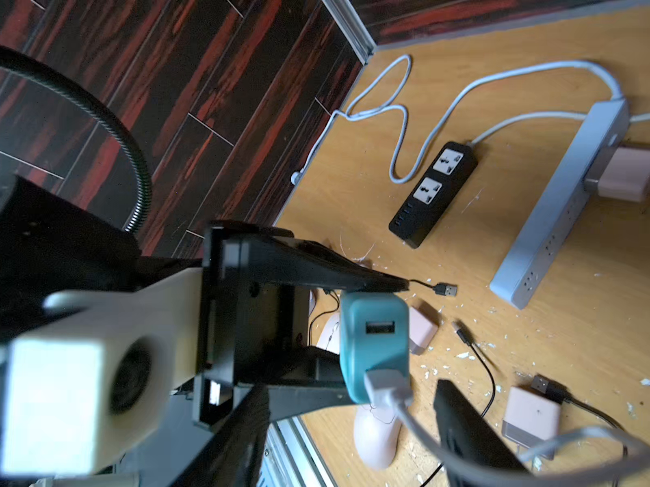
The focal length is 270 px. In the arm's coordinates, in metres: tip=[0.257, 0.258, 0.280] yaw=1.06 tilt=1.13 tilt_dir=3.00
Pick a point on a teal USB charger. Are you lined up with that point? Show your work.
Teal USB charger: pixel (373, 313)
Where the gripper would land if lowered straight down: (376, 399)
Gap right in the image ~ 0.002 m
Gap up in the image ~ 0.032 m
Image right, in the arm's axes = (cos(yaw), sin(yaw)) = (cos(1.06), sin(1.06)) = (0.489, 0.872)
Image up, in the arm's axes = (-sin(yaw), cos(yaw)) = (-0.872, 0.489)
Move = gap right * image right + gap up * image up = 0.002 * (0.489, 0.872) + 0.032 * (-0.872, 0.489) = (-0.027, 0.017) m
New position = tip + move = (0.257, 0.258) + (-0.027, 0.017) = (0.230, 0.275) m
Length of the move = sqrt((-0.027)**2 + 0.017**2) = 0.032 m
Lined up (within 0.02 m)? 0.032 >= 0.02, so no
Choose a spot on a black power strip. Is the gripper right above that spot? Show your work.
Black power strip: pixel (430, 198)
Where the gripper would land if lowered straight down: (376, 399)
Gap right in the image ~ -0.028 m (measured parallel to the ground, though from here the point appears right of the landing spot)
Gap up in the image ~ 0.255 m
Image right, in the arm's axes = (cos(yaw), sin(yaw)) = (cos(1.06), sin(1.06)) = (0.489, 0.872)
Image up, in the arm's axes = (-sin(yaw), cos(yaw)) = (-0.872, 0.489)
Move = gap right * image right + gap up * image up = -0.028 * (0.489, 0.872) + 0.255 * (-0.872, 0.489) = (-0.236, 0.100) m
New position = tip + move = (0.257, 0.258) + (-0.236, 0.100) = (0.021, 0.358) m
Length of the move = sqrt((-0.236)**2 + 0.100**2) = 0.256 m
Lined up (within 0.02 m)? 0.256 >= 0.02, so no
